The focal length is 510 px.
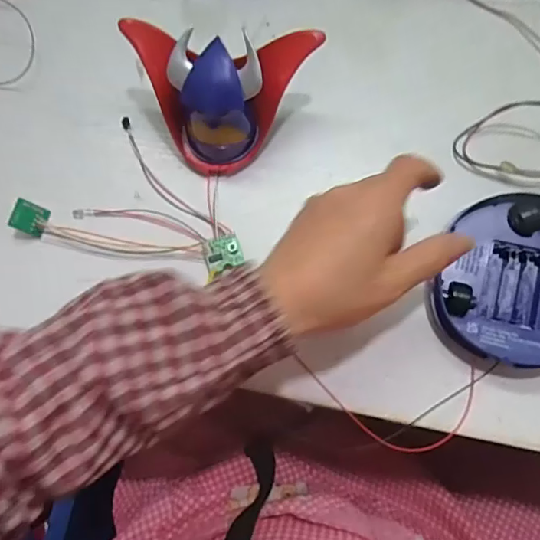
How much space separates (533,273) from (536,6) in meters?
0.218

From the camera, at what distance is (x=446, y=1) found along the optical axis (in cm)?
40.9

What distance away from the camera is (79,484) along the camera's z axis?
247mm

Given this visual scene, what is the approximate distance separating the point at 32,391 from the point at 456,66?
369mm

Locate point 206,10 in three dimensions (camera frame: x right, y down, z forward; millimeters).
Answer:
(-52, -211, 416)

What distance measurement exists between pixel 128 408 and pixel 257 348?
67mm

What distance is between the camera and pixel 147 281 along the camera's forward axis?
26.3 centimetres

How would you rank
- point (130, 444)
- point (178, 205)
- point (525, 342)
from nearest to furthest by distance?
point (130, 444)
point (525, 342)
point (178, 205)

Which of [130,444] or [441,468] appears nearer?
[130,444]

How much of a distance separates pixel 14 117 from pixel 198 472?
13.32 inches

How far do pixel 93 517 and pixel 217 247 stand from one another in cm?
37.9

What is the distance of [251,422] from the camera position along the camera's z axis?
52.2cm

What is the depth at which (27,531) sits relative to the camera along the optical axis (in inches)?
22.44

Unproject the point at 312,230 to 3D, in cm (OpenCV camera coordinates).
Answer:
(2.3, -2.1, 27.2)

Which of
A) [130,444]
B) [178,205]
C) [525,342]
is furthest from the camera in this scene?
[178,205]

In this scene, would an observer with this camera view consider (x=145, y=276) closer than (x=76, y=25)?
Yes

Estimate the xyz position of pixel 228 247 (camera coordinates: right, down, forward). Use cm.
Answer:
(-2.9, -1.6, 35.8)

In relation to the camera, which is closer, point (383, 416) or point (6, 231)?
point (383, 416)

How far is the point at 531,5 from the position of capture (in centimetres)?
40.3

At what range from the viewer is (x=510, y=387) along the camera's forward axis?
1.110 feet

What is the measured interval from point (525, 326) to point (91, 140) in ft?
1.103

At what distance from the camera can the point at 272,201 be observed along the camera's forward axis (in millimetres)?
377

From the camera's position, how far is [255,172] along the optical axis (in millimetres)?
383
